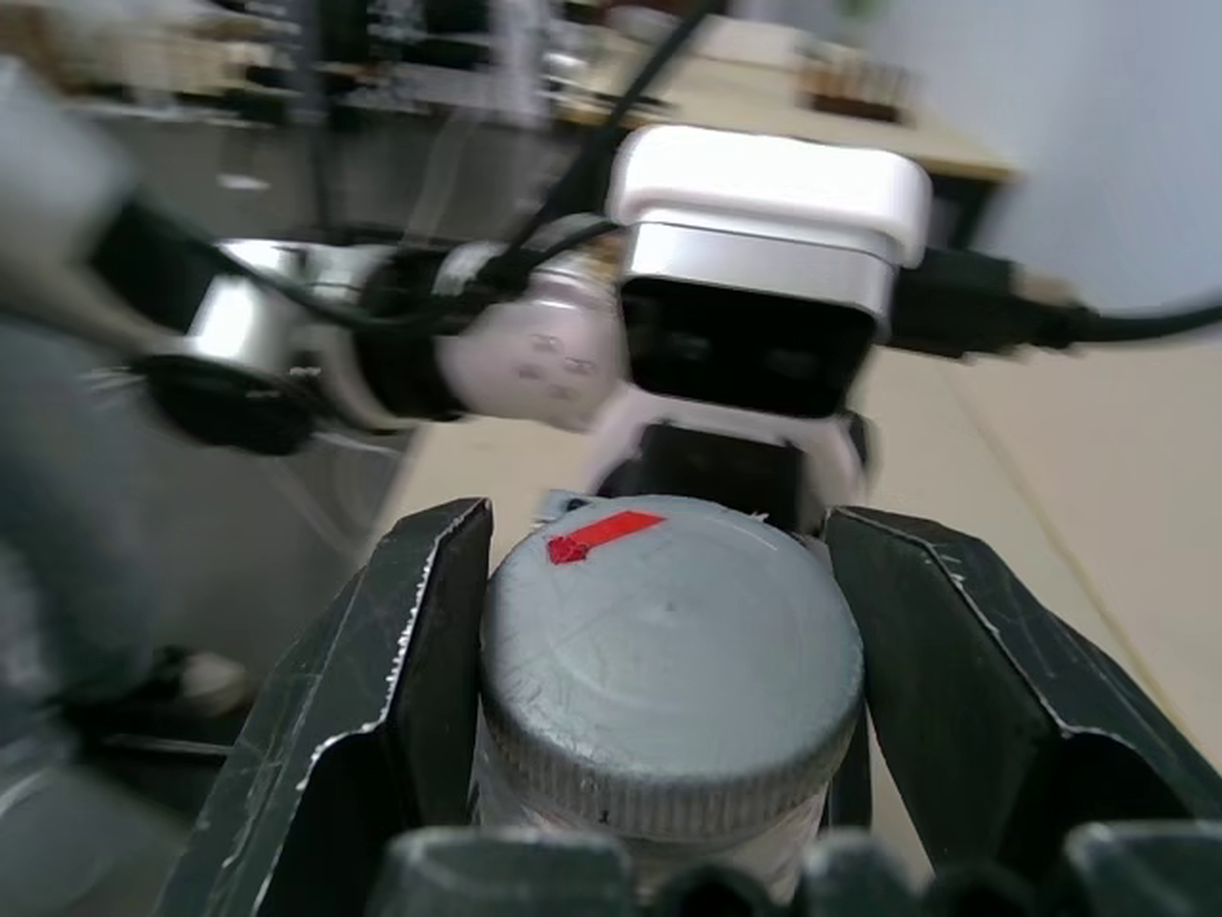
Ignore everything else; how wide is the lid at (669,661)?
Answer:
The lid at (669,661): about 42 mm.
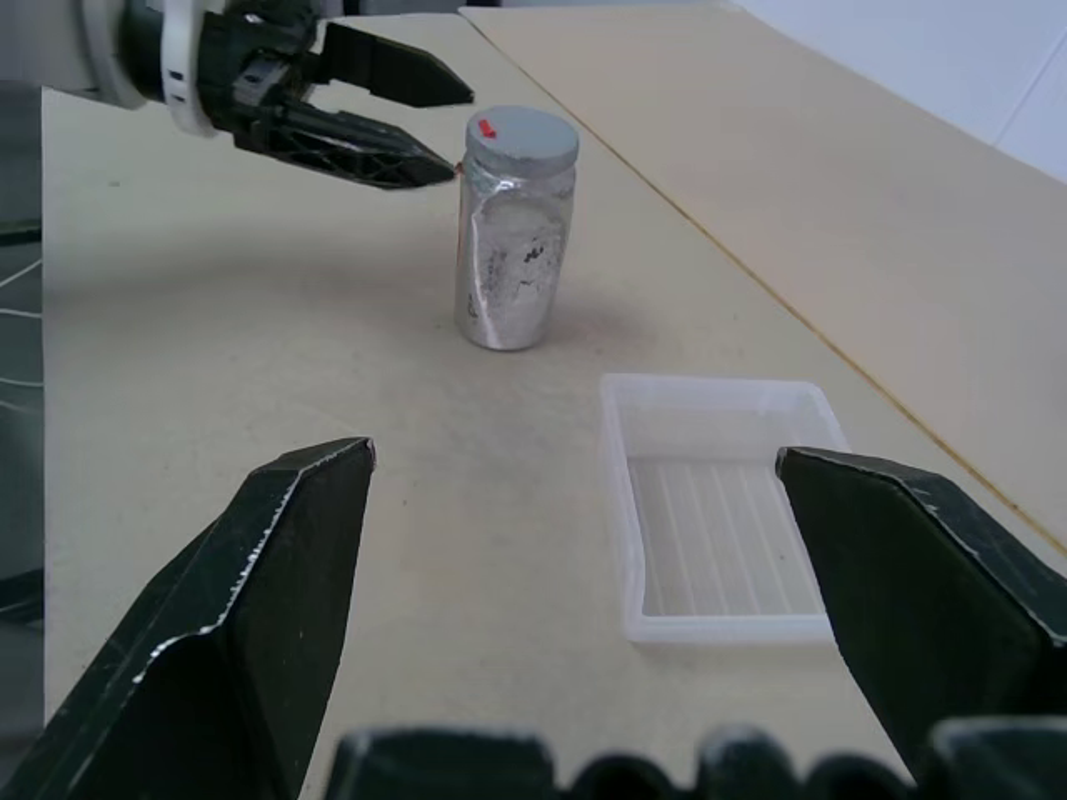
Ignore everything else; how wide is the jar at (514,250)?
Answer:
The jar at (514,250): about 51 mm.
